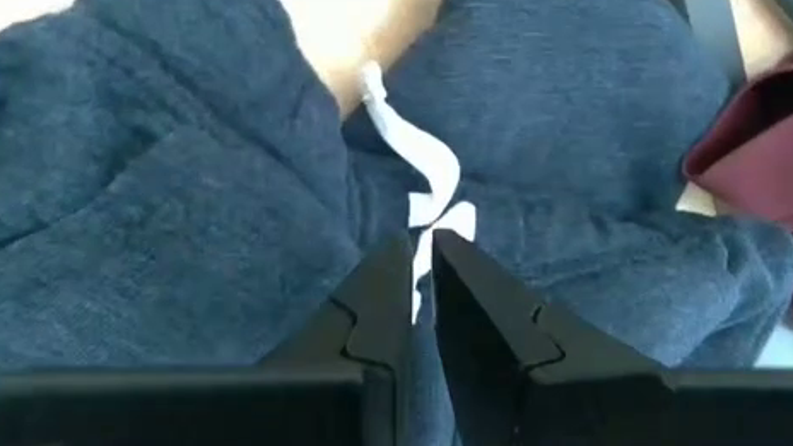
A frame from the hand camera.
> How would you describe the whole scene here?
Dark blue fabric with folds and seams fills most of the view, and a white, ribbon-like strip curves across the middle. Two black gripper jaws reach in from the bottom edge. Something dark red sits at the right, and bright tan patches show along the top.
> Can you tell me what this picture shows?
A dark gripper is over dark blue fabric, with a twisted white strip of material lying between its jaws and beyond them.
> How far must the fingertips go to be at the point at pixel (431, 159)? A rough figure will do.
4 cm.
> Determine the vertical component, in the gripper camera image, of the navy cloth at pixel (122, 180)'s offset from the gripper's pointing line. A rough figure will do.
Up 2 cm.
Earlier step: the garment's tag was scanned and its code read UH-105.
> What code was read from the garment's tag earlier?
The tag's code was UH-105.
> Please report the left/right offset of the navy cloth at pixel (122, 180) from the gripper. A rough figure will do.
Left 5 cm.
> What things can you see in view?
Blue fabric, a white strip, black gripper jaws, a dark red item
